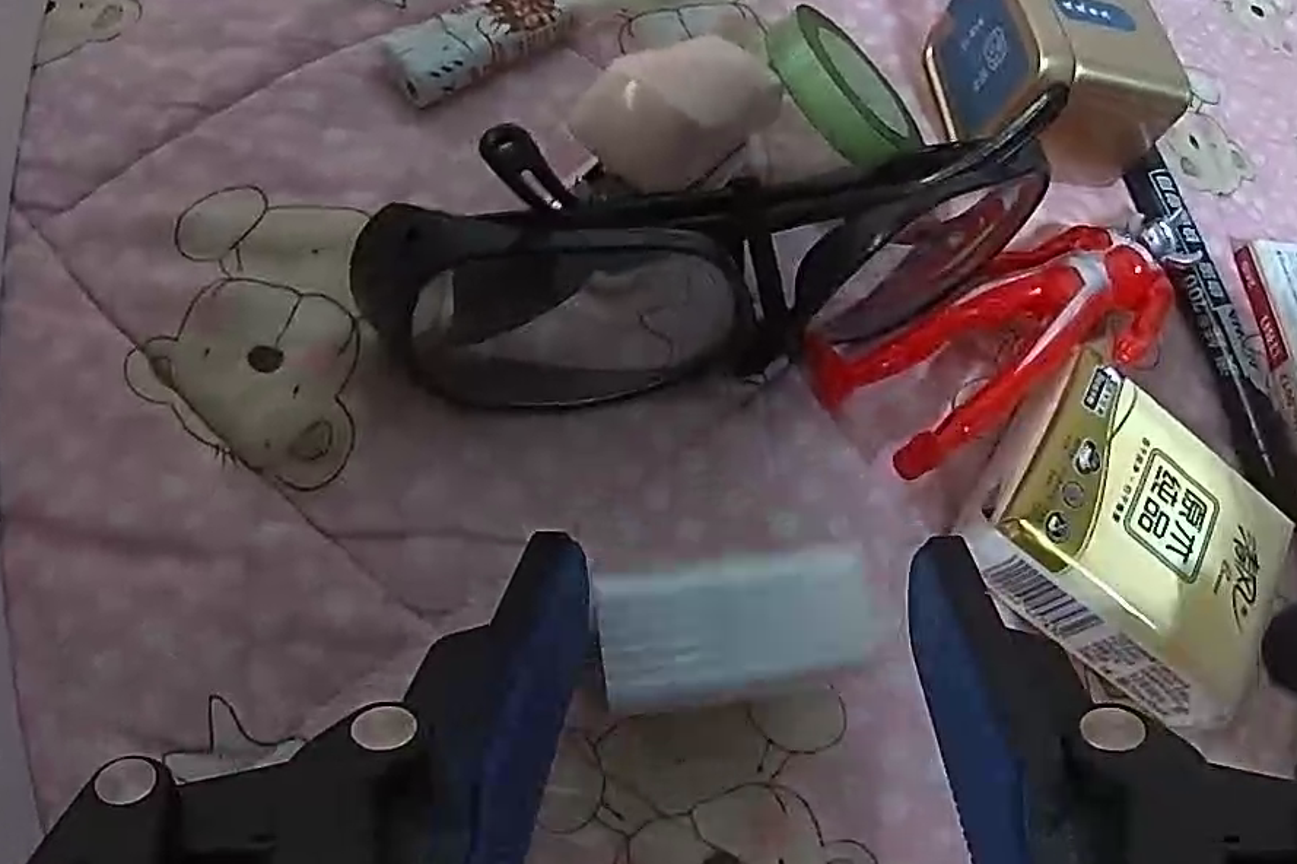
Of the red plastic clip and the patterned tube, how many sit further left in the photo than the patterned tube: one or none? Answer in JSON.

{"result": "none"}

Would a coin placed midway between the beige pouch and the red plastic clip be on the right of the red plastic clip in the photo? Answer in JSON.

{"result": "no"}

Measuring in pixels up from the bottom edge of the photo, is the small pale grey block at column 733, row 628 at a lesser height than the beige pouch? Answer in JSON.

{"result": "yes"}

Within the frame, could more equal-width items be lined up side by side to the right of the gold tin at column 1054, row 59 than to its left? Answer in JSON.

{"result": "no"}

